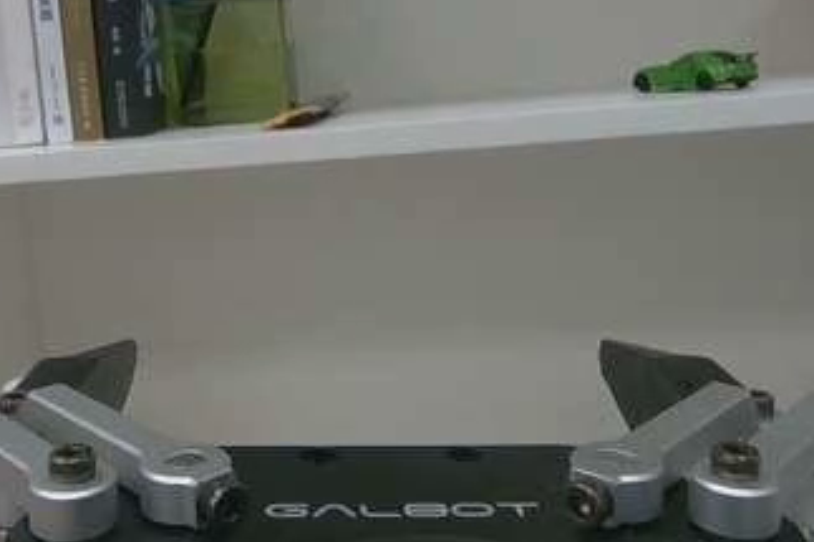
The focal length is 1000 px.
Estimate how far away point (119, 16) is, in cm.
63.9
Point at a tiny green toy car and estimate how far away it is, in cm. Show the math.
Pixel: (699, 69)
Edges: (632, 75), (756, 66)
Apparent size = √((756 - 632)² + (75 - 66)²) = 124 px
True size ≈ 7.6 cm
Depth = focal length · true size / apparent size = 1000 · 7.6 / 124 = 61.3 cm
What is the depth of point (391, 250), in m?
0.83
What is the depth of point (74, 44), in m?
0.64
